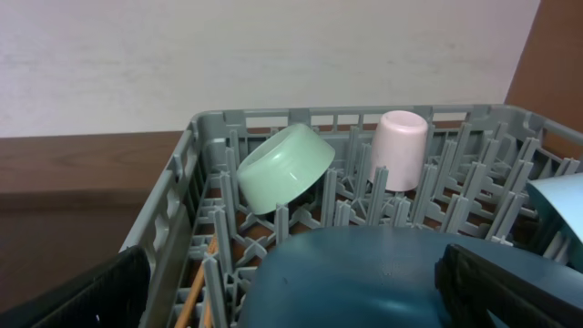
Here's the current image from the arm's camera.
point (x=199, y=193) vs point (x=108, y=121) closest = point (x=199, y=193)
point (x=160, y=266) vs point (x=275, y=27) closest = point (x=160, y=266)
point (x=465, y=92) vs point (x=323, y=218) closest = point (x=323, y=218)
depth reading for point (x=204, y=15) (mm) = 510
point (x=160, y=266) / point (x=465, y=92) distance (mm) = 651
